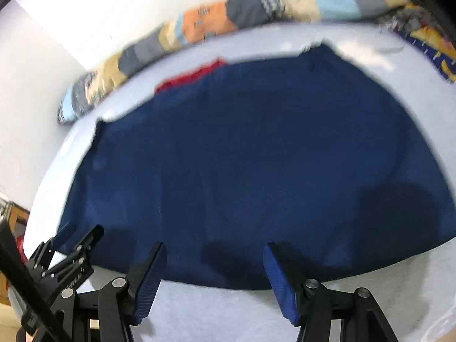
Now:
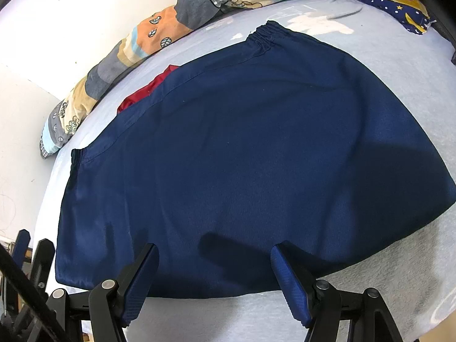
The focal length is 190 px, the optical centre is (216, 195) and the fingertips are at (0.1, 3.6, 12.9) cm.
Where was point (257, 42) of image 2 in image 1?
[310, 58]
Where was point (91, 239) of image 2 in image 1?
[106, 212]
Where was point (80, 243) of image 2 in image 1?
[91, 214]
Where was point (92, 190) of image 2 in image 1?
[115, 162]
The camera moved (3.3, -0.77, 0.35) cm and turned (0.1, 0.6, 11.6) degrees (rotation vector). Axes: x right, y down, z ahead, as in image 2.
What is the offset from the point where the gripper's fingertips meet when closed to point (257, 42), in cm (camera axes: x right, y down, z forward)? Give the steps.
Match in image 1: (310, 58)
Lens distortion: too large to triangulate
Estimated depth ≈ 19.1 cm
Right of the camera ≈ 5.7 cm
Down from the camera ≈ -20.9 cm
Offset = (right, down, depth) − fingertips = (5.7, -20.9, 19.1) − (0.1, 3.6, 12.9) = (5.6, -24.5, 6.2) cm
Between the fingers? no
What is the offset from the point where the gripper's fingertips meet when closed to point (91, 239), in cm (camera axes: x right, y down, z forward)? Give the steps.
Match in image 1: (106, 212)
Lens distortion: too large to triangulate
Estimated depth ≈ 22.2 cm
Right of the camera ≈ -17.7 cm
Down from the camera ≈ 6.2 cm
Offset = (right, down, depth) − fingertips = (-17.7, 6.2, 22.2) − (0.1, 3.6, 12.9) = (-17.8, 2.6, 9.3) cm
Between the fingers? no
